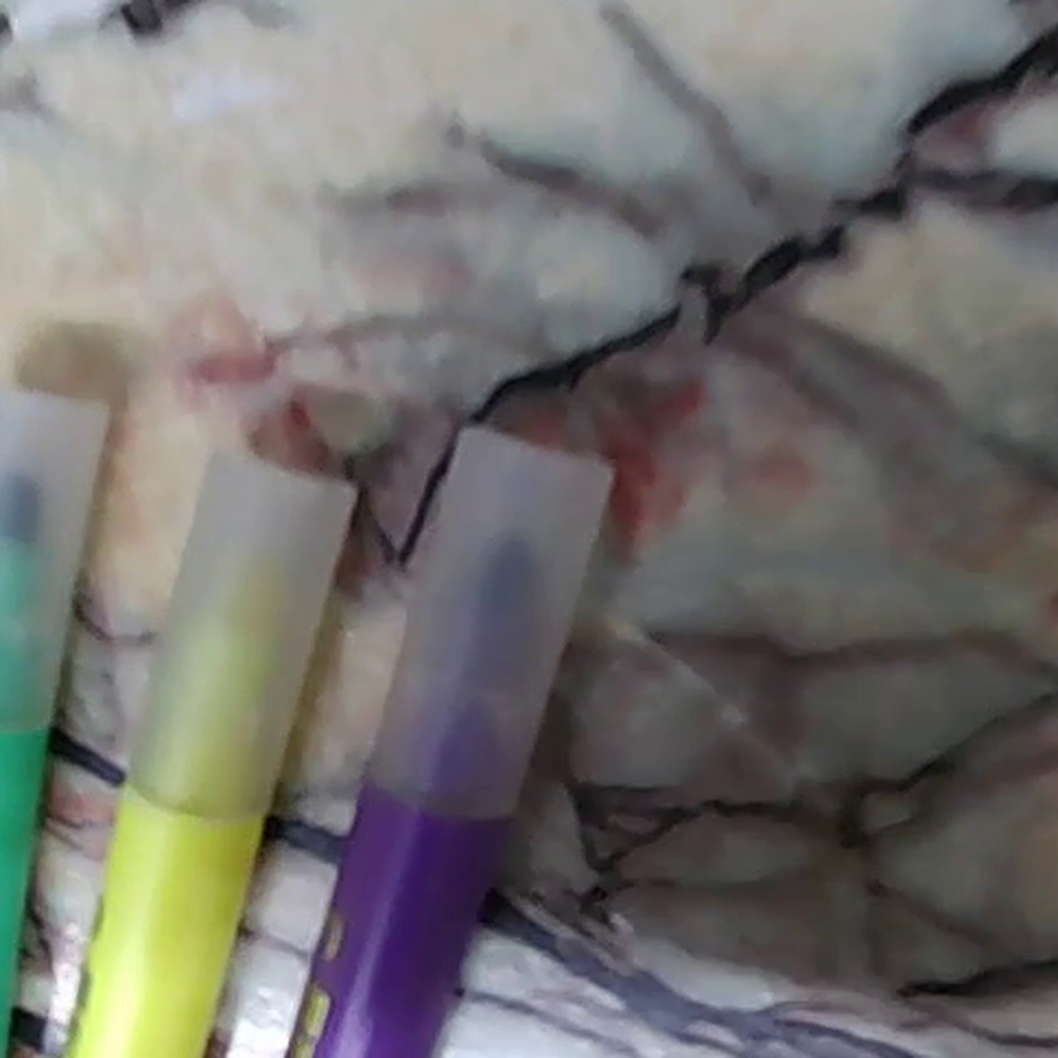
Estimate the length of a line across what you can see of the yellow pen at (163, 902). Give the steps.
Physical size ≈ 1.5 cm
Edge pixels: (101, 886), (240, 923)
Size in the image = √((240 - 101)² + (923 - 886)²) = 144 px
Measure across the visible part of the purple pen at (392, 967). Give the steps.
Physical size ≈ 1.4 cm
Edge pixels: (321, 946), (459, 987)
Size in the image = √((459 - 321)² + (987 - 946)²) = 144 px
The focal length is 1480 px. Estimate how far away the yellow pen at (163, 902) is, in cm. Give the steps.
Depth = focal length × physical size / size in the image = 1480 × 1.5 / 144 = 15.4 cm
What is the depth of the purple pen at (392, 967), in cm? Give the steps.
Depth = focal length × physical size / size in the image = 1480 × 1.4 / 144 = 14.4 cm
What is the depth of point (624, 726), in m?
0.145
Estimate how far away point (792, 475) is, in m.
0.140
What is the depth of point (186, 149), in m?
0.155
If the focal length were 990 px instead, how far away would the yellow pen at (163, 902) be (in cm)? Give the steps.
Depth = focal length × physical size / size in the image = 990 × 1.5 / 144 = 10.3 cm
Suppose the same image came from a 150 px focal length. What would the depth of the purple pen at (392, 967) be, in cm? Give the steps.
Depth = focal length × physical size / size in the image = 150 × 1.4 / 144 = 1.5 cm
